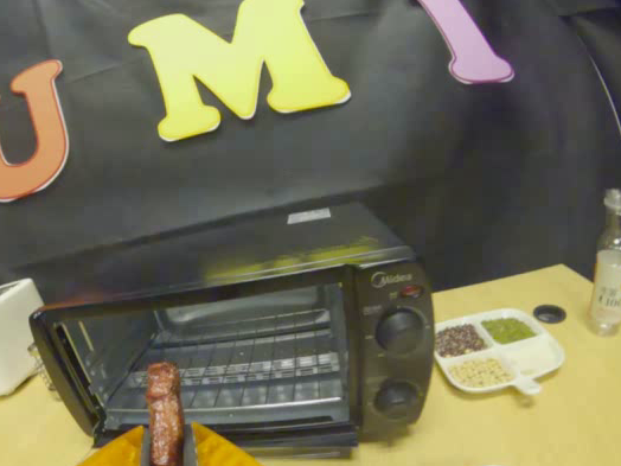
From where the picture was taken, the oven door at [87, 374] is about 30.9 cm away.
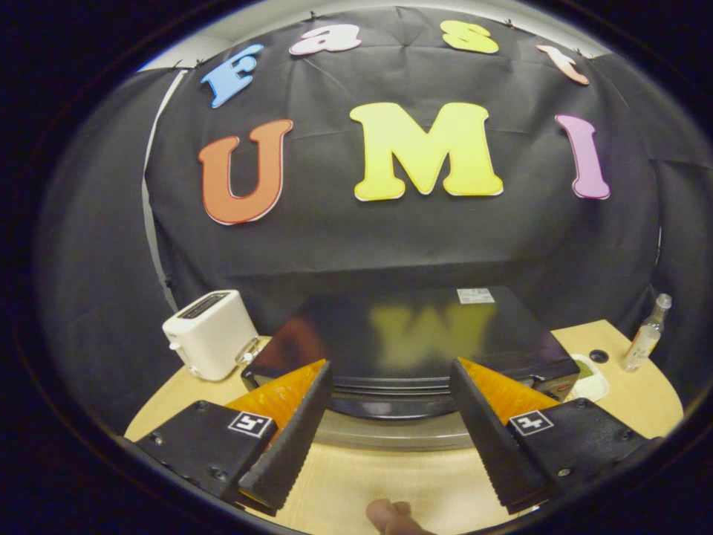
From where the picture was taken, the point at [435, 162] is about 47.6 cm away.
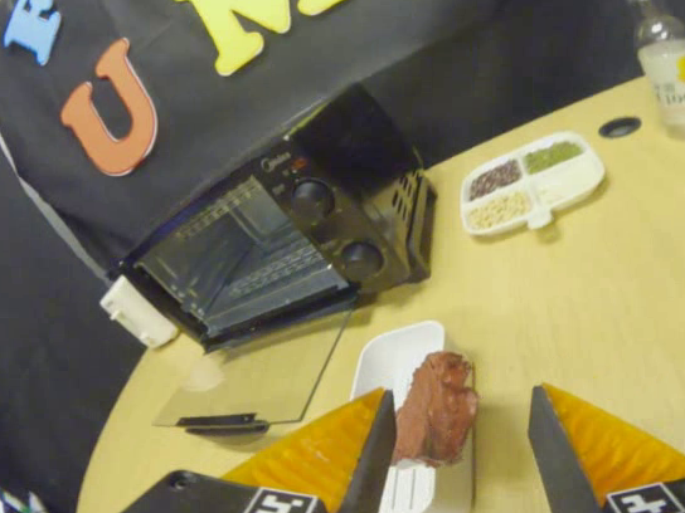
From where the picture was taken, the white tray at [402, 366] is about 28.8 cm away.
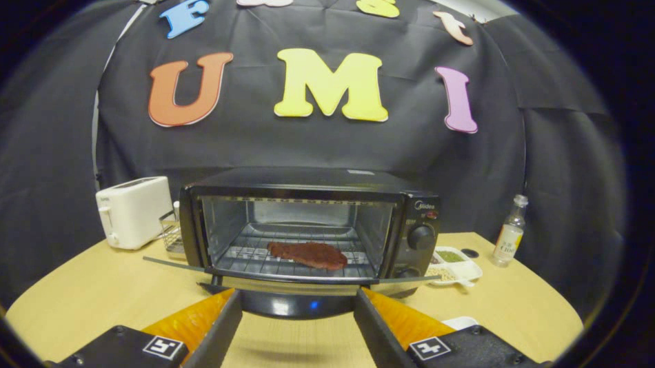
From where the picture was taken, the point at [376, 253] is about 32.1 cm away.
